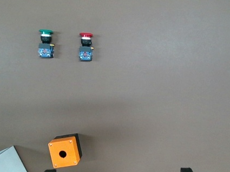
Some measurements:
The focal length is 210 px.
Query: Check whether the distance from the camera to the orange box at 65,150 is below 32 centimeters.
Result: No.
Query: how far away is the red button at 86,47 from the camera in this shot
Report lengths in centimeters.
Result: 61.5 centimeters.
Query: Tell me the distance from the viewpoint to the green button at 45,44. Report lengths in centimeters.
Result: 62.5 centimeters.
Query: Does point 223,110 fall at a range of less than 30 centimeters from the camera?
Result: No.
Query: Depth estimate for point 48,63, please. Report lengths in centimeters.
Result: 65.8 centimeters.
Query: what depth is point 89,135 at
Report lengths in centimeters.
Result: 66.5 centimeters.
